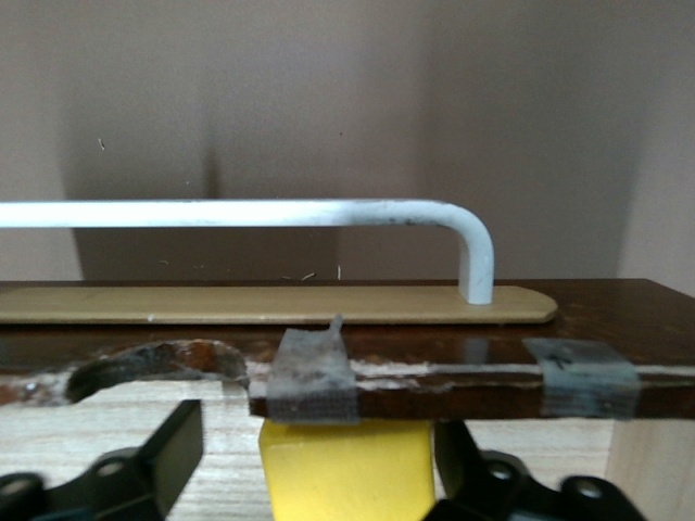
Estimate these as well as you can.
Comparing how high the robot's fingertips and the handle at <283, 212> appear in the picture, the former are lower.
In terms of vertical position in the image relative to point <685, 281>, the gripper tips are further down.
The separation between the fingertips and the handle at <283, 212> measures 3.4 inches.
